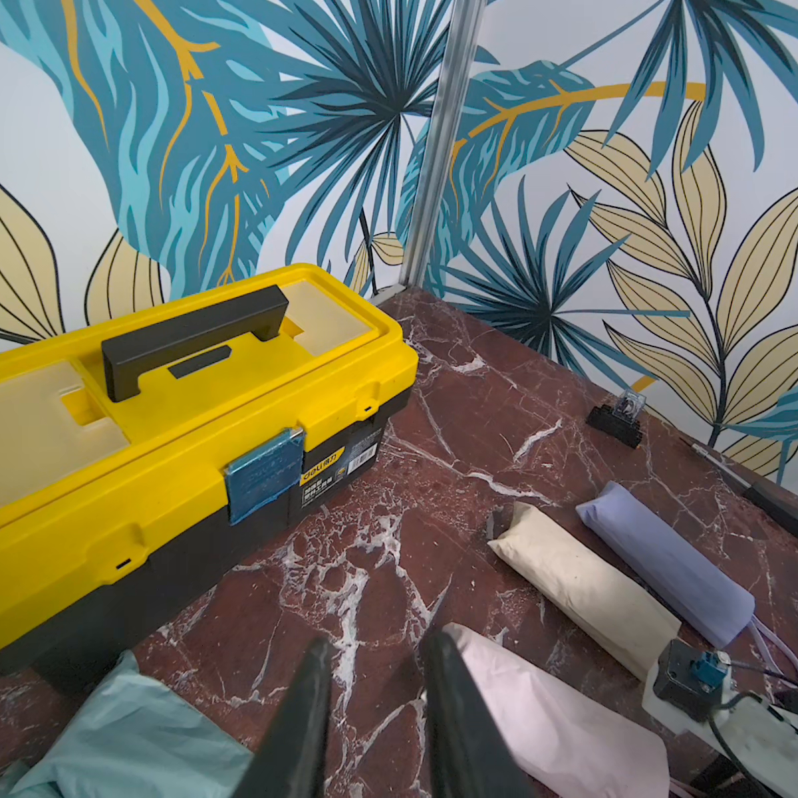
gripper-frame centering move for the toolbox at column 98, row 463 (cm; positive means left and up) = 16.2, -6.0
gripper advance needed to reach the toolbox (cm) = 15.2
